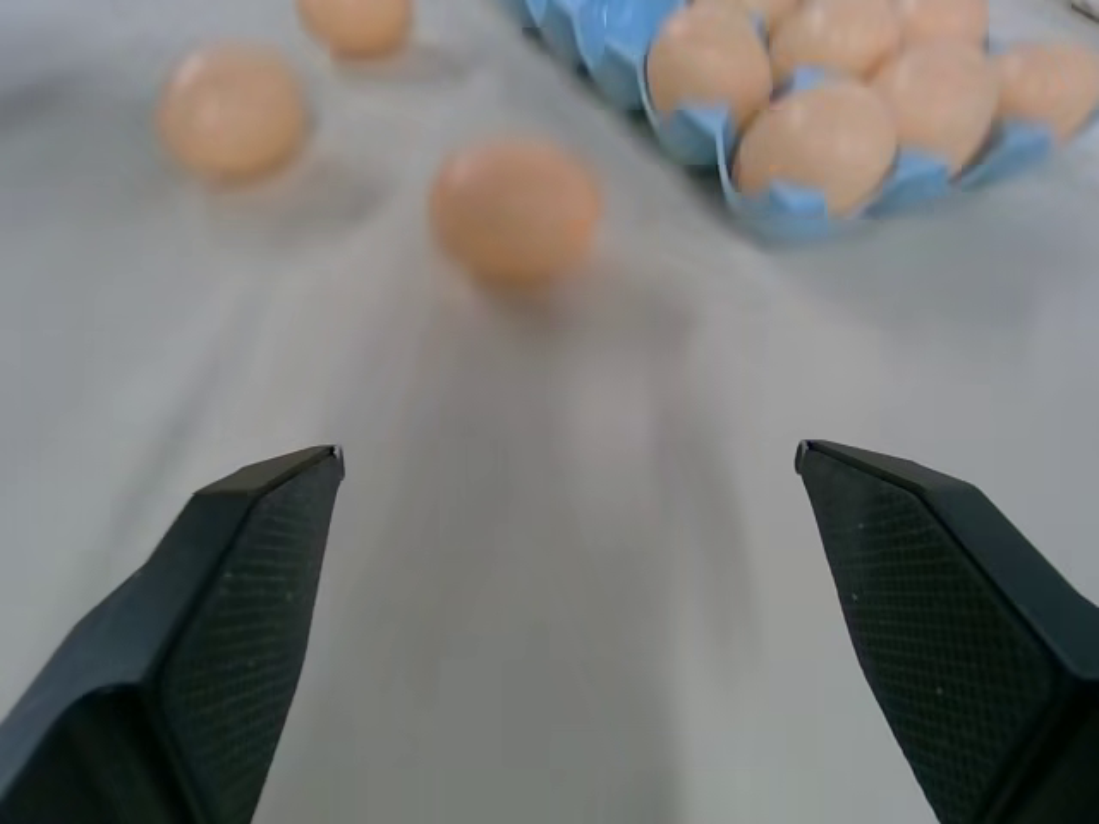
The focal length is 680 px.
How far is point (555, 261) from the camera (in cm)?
18.7
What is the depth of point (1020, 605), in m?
0.060
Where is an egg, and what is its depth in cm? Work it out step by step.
Pixel: (826, 138)
Endpoints: (750, 126), (892, 160)
Size in the image = sqrt((892 - 750)**2 + (160 - 126)**2) = 146 px
Real size ~ 4.1 cm
Distance from the camera = focal length * real size / size in the image = 680 * 4.1 / 146 = 19.1 cm
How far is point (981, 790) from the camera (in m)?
0.063
